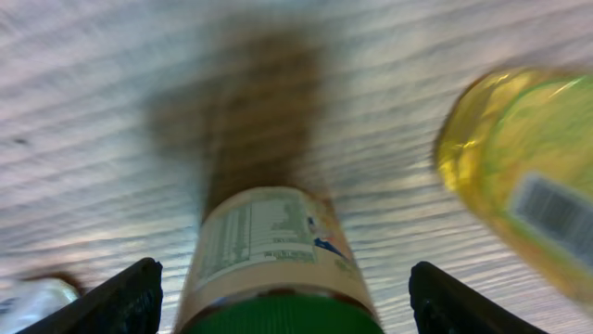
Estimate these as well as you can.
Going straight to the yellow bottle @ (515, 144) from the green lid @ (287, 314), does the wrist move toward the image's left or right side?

right

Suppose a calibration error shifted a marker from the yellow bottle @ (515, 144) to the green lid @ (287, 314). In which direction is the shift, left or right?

left

